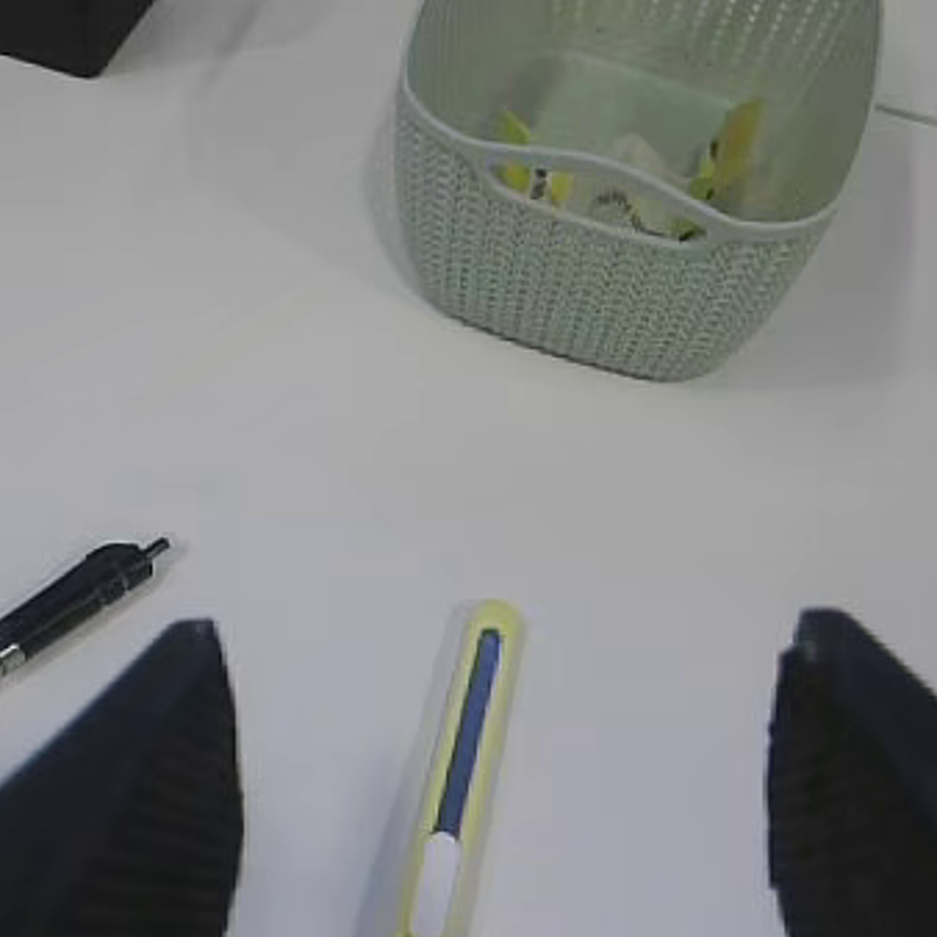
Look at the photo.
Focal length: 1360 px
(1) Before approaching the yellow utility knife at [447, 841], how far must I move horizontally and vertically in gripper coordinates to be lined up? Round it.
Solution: left 0.01 metres; down 0.18 metres
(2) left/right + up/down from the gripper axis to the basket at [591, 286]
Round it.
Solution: right 0.04 metres; down 0.09 metres
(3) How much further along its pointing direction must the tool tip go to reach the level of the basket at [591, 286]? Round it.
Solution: 0.31 metres
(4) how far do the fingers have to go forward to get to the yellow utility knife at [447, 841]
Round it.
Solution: 0.17 metres
